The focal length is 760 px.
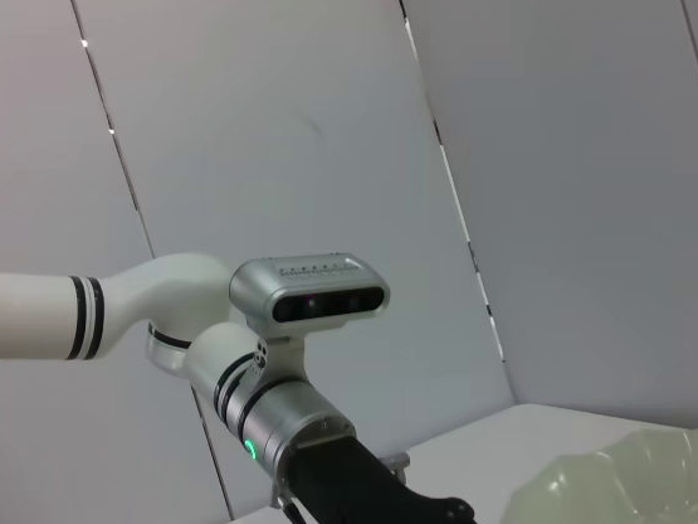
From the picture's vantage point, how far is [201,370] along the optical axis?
0.56 metres

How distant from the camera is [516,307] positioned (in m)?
0.98

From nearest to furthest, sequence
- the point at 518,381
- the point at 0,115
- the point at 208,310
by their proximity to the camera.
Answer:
the point at 208,310 < the point at 0,115 < the point at 518,381

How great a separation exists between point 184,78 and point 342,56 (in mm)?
207

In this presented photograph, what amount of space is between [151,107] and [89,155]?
0.09m

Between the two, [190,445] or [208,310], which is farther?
[190,445]

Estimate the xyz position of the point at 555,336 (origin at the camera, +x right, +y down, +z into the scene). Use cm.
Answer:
(25.0, 9.1, 92.1)

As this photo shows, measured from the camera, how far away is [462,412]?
100.9 cm

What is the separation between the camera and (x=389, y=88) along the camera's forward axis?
1.01 meters

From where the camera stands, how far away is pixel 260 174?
3.125 ft

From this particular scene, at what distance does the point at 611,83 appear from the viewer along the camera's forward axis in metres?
0.75

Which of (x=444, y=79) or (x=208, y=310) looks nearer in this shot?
(x=208, y=310)

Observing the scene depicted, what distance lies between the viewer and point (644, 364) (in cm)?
80.2

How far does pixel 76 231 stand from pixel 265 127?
10.18 inches

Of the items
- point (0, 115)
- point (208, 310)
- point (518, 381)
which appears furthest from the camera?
point (518, 381)

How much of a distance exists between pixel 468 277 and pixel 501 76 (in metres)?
0.27

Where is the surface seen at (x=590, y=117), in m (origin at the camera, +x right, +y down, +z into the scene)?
(0.246, -0.147, 0.782)

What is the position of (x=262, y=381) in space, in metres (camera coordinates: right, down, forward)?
(-0.059, 0.081, 0.518)

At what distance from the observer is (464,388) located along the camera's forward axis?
39.88 inches

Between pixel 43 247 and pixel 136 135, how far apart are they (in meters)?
0.17

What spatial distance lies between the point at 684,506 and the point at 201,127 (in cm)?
66.8

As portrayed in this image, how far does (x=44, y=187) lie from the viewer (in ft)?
2.89

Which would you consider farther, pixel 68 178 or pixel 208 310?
pixel 68 178
